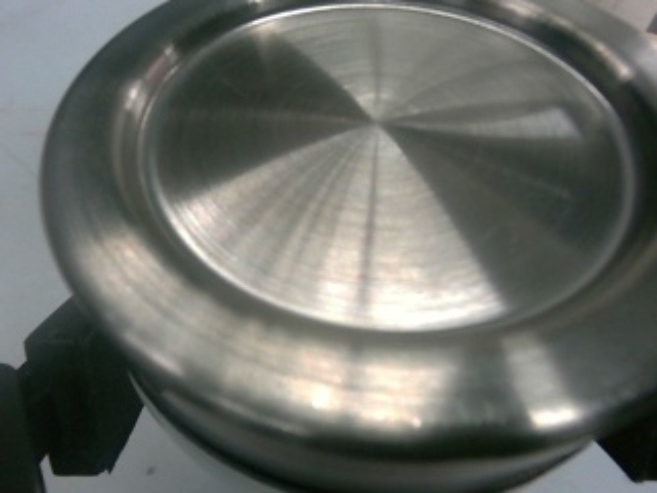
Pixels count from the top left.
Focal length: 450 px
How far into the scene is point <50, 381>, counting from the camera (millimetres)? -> 71 millimetres
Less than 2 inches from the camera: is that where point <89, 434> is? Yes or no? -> no
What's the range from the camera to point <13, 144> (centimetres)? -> 24.3 centimetres
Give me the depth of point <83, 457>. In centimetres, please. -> 7.7 centimetres
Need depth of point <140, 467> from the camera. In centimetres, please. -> 14.7 centimetres
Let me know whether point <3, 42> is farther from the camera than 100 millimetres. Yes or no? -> yes
